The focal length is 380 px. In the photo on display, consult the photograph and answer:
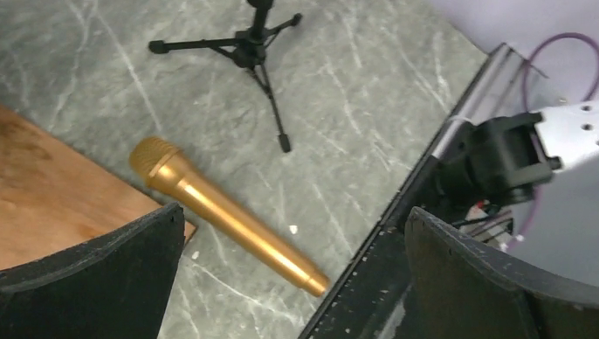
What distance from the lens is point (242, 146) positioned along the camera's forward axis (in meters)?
0.435

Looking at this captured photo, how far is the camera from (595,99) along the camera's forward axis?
1.909 ft

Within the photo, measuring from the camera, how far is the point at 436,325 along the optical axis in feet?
0.369

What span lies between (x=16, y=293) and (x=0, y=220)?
34.9cm

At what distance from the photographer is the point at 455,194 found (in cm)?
44.9

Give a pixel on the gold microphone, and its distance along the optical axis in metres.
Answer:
[225, 217], 0.372 metres

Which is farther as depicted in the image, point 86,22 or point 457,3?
point 457,3

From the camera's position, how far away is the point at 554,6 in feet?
1.720

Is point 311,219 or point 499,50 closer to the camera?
point 311,219

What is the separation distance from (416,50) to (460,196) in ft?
0.783

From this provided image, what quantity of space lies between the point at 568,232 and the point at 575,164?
241 mm

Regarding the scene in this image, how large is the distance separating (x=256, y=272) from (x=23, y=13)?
380 millimetres

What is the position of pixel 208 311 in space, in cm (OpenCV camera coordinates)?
(-8.9, 13.9, 37.0)

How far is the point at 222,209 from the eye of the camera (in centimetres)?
37.3

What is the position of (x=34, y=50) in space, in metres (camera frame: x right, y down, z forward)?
(-0.284, -0.128, 0.408)

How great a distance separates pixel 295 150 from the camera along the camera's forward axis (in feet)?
1.479

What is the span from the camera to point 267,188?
427mm

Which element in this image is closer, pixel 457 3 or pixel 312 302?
pixel 312 302
